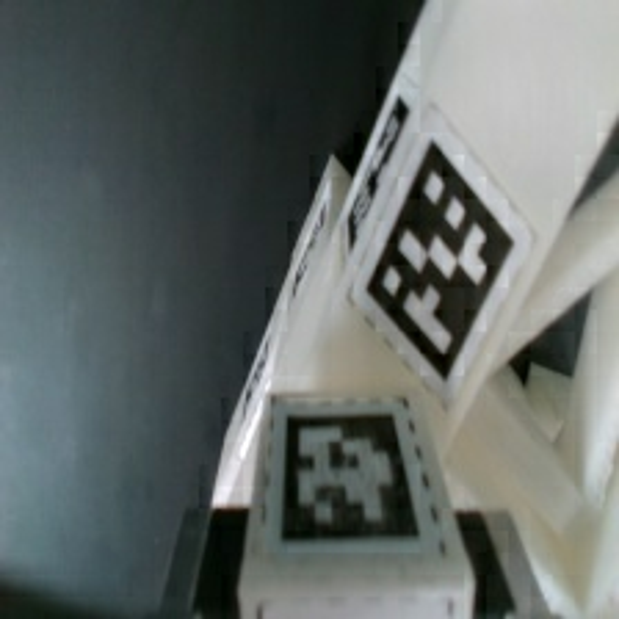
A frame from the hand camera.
Q: In this image, which is closer: the surface at <75, 98> or the surface at <493, 468>?
A: surface at <493, 468>
Q: How far is the surface at <75, 98> located from the surface at <570, 89> in centimetres? A rough figure will do. Just the number.
A: 18
Q: Find the depth of the surface at <570, 89>. Report lengths in centimetres. A rough figure will do. Just the number.
A: 8
Q: Depth to the surface at <192, 462>, please. Report lengths in centimetres. A rough figure will do. Just the number.
A: 22
Q: Depth reading at the surface at <432, 482> in centimetres? A rough figure will do. Just the number.
A: 7
Q: Taking depth into account, what's the distance between the surface at <167, 562> and the surface at <192, 462> in centimetres? A rough figure will do. Just the number.
A: 4
Q: From where the camera stands, is the surface at <167, 562> or the surface at <286, 233> closer?
A: surface at <286, 233>
Q: Between the surface at <432, 482> and the surface at <493, 468>, how far is it in centimetres? A rough figure will do. Just the number.
A: 4
